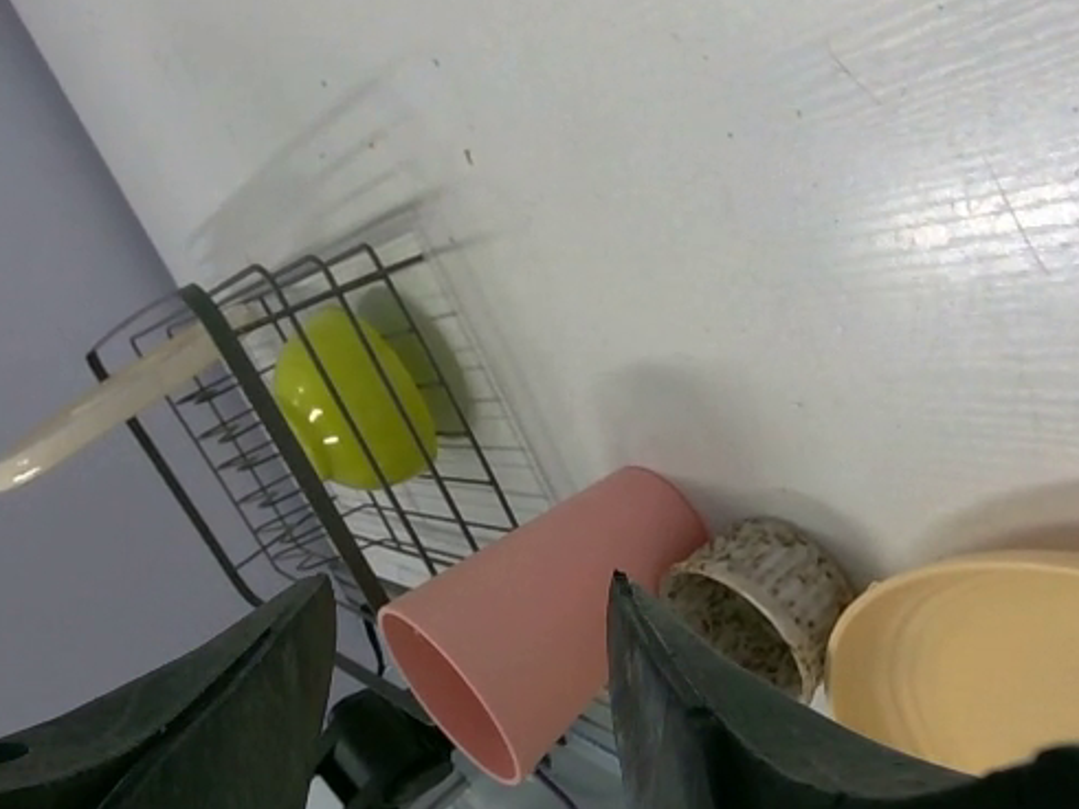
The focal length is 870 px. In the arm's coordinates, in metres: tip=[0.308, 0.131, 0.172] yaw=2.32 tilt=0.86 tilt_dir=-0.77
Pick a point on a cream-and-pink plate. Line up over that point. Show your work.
Cream-and-pink plate: pixel (972, 662)
Going straight down, the gripper lands at: (968, 225)
Offset right in the image ≈ 0.066 m
Offset up in the image ≈ -0.135 m
Image right, in the arm's axes = (cos(yaw), sin(yaw)) = (cos(2.32), sin(2.32)) = (-0.681, 0.732)
Image up, in the arm's axes = (-sin(yaw), cos(yaw)) = (-0.732, -0.681)
Move = offset right * image right + offset up * image up = 0.066 * (-0.681, 0.732) + (-0.135) * (-0.732, -0.681) = (0.054, 0.140) m
Goal = tip + move = (0.308, 0.131) + (0.054, 0.140) = (0.362, 0.271) m
Distance to move = sqrt(0.054^2 + 0.140^2) = 0.150 m
Lined up already (within 0.02 m)? 0.150 >= 0.02, so no
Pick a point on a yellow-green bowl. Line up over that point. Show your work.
Yellow-green bowl: pixel (317, 420)
Going straight down, the gripper lands at: (968, 225)
Offset right in the image ≈ -0.230 m
Offset up in the image ≈ -0.205 m
Image right, in the arm's axes = (cos(yaw), sin(yaw)) = (cos(2.32), sin(2.32)) = (-0.681, 0.732)
Image up, in the arm's axes = (-sin(yaw), cos(yaw)) = (-0.732, -0.681)
Move = offset right * image right + offset up * image up = -0.230 * (-0.681, 0.732) + (-0.205) * (-0.732, -0.681) = (0.307, -0.029) m
Goal = tip + move = (0.308, 0.131) + (0.307, -0.029) = (0.615, 0.102) m
Distance to move = sqrt(0.307^2 + (-0.029)^2) = 0.308 m
Lined up already (within 0.02 m)? 0.308 >= 0.02, so no
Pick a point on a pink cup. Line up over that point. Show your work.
Pink cup: pixel (497, 645)
Going straight down, the gripper lands at: (968, 225)
Offset right in the image ≈ -0.052 m
Offset up in the image ≈ -0.159 m
Image right, in the arm's axes = (cos(yaw), sin(yaw)) = (cos(2.32), sin(2.32)) = (-0.681, 0.732)
Image up, in the arm's axes = (-sin(yaw), cos(yaw)) = (-0.732, -0.681)
Move = offset right * image right + offset up * image up = -0.052 * (-0.681, 0.732) + (-0.159) * (-0.732, -0.681) = (0.152, 0.070) m
Goal = tip + move = (0.308, 0.131) + (0.152, 0.070) = (0.460, 0.201) m
Distance to move = sqrt(0.152^2 + 0.070^2) = 0.167 m
Lined up already (within 0.02 m)? 0.167 >= 0.02, so no
